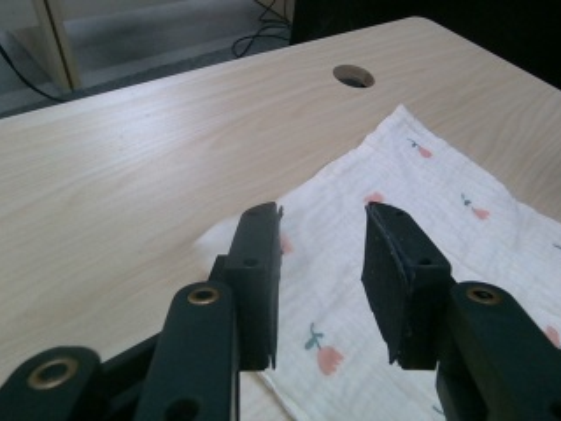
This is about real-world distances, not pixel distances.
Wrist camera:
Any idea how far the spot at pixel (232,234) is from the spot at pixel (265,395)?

It's about 0.107 m.

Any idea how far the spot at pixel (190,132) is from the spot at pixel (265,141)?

It's about 0.065 m.

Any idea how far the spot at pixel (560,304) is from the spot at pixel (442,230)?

It's about 0.093 m.

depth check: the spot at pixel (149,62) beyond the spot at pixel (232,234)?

Yes

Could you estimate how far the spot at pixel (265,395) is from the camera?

It's about 0.201 m away.

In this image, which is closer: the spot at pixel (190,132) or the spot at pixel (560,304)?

Going with the spot at pixel (560,304).

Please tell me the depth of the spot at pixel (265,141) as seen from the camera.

0.335 m, roughly.

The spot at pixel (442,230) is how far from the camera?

I'd say 0.296 m.

